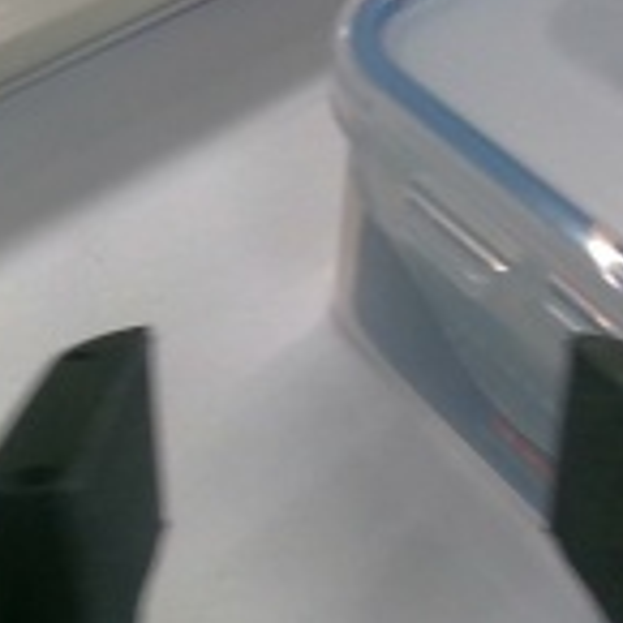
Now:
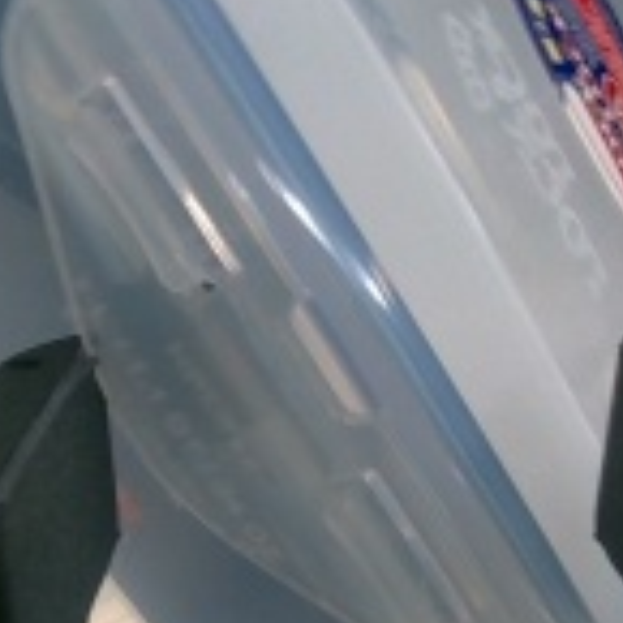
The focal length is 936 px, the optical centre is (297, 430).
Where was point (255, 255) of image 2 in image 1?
moved
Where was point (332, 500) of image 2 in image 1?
moved
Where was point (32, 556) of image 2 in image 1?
on the gripper
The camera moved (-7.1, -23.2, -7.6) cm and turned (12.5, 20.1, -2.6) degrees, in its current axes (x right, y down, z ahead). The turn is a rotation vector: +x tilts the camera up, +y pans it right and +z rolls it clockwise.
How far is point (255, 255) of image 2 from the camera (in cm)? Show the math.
Same point in image 1: it moved, so can't triangulate
Depth: about 10.5 cm
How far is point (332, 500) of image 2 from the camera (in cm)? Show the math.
Same point in image 1: it moved, so can't triangulate
Depth: about 12.5 cm
